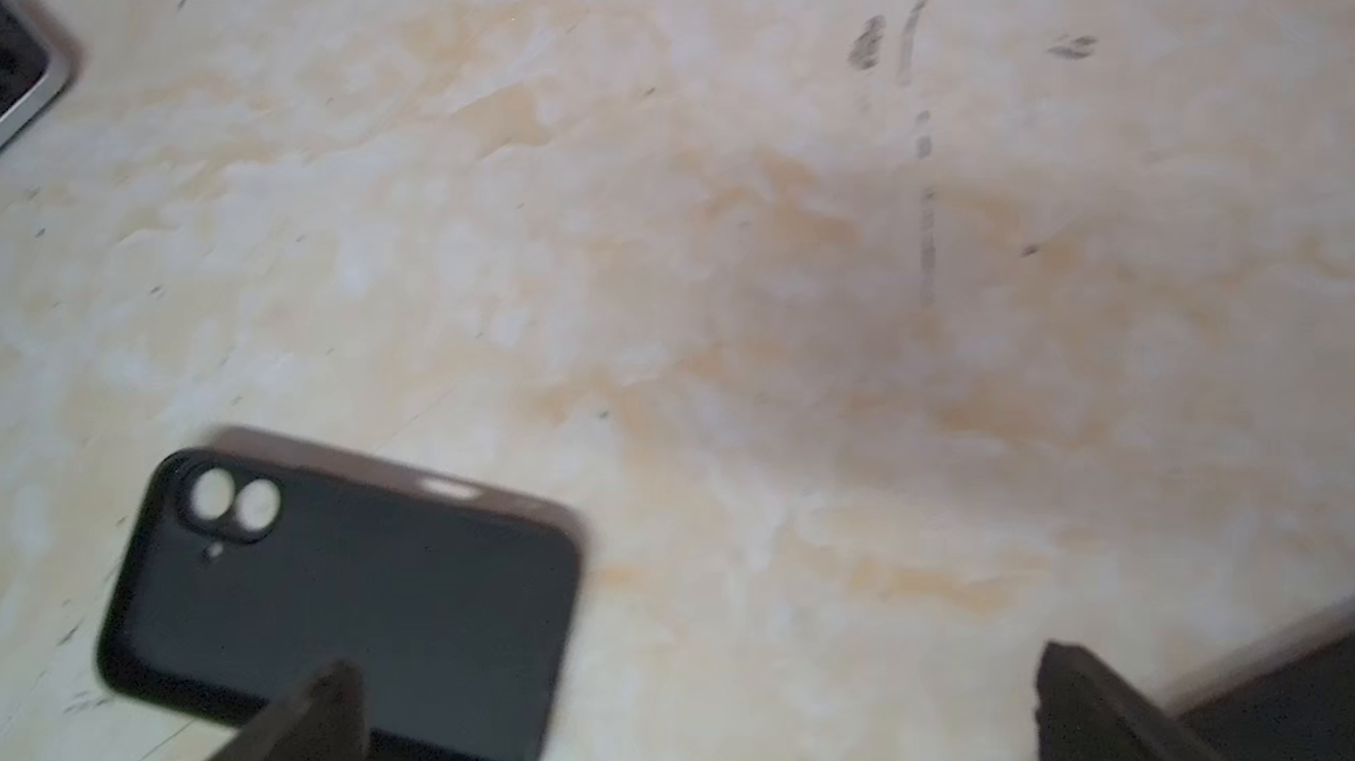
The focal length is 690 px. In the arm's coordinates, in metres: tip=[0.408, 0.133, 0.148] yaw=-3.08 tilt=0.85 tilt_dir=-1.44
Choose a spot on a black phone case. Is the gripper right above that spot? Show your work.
Black phone case: pixel (424, 587)
Where the gripper would land: (731, 654)
Error right in the image ≈ -0.100 m
Error up in the image ≈ 0.019 m
Image right, in the arm's axes = (cos(yaw), sin(yaw)) = (cos(-3.08), sin(-3.08)) = (-0.998, -0.062)
Image up, in the arm's axes = (-sin(yaw), cos(yaw)) = (0.062, -0.998)
Move = error right · image right + error up · image up = -0.100 · (-0.998, -0.062) + 0.019 · (0.062, -0.998) = (0.101, -0.013) m
Goal = tip + move = (0.408, 0.133) + (0.101, -0.013) = (0.509, 0.120) m
Distance to move = √(0.101² + (-0.013)²) = 0.102 m
Lined up (within 0.02 m)? 0.102 ≥ 0.02, so no
